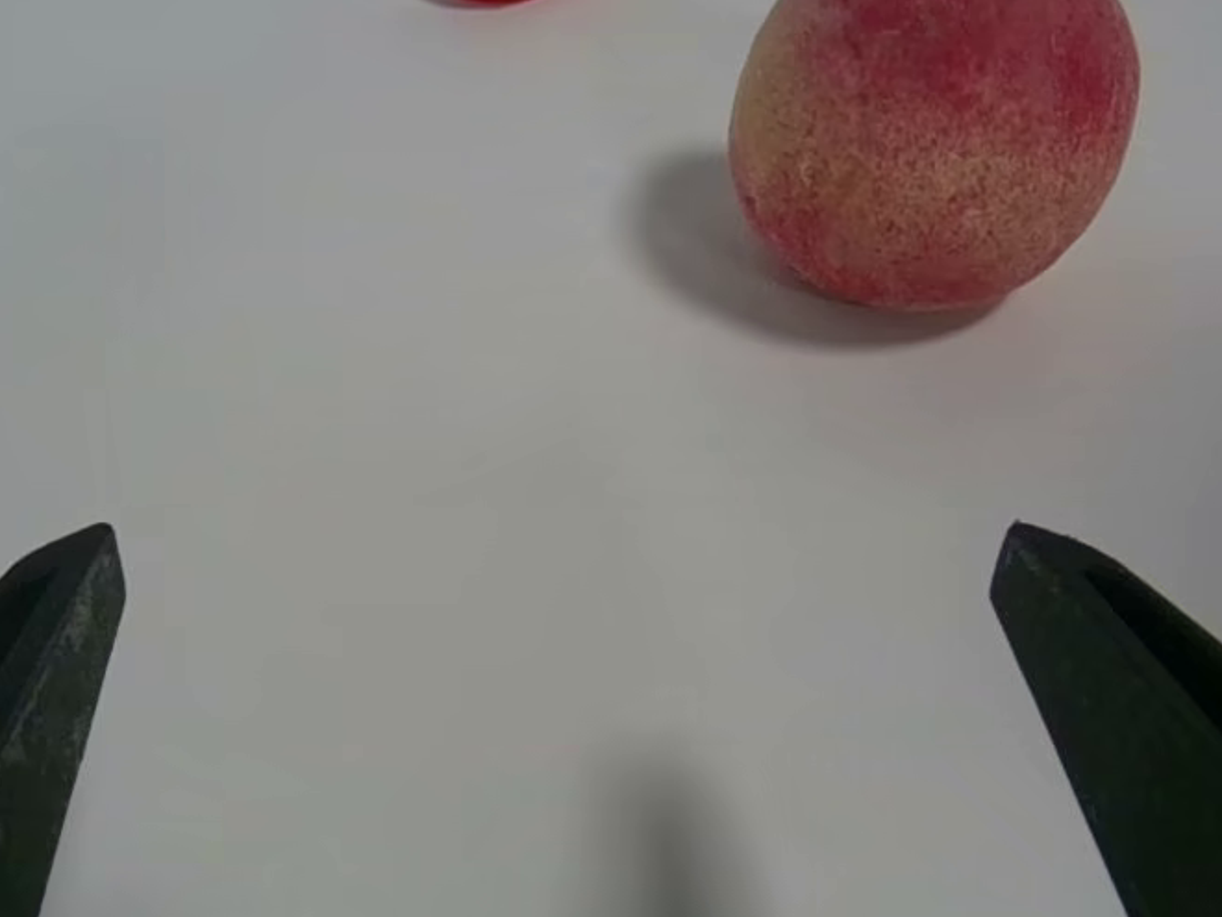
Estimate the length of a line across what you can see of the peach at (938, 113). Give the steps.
Real size ≈ 7.3 cm
Edge pixels: (732, 113), (1135, 113)
Apparent size = 1135 - 732 = 403 px
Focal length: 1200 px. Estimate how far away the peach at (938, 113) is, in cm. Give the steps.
Depth = focal length × real size / apparent size = 1200 × 7.3 / 403 = 21.7 cm
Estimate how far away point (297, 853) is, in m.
0.196
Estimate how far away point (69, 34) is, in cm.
37.7
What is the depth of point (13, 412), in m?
0.270
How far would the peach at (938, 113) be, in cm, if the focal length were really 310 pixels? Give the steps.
Depth = focal length × real size / apparent size = 310 × 7.3 / 403 = 5.6 cm
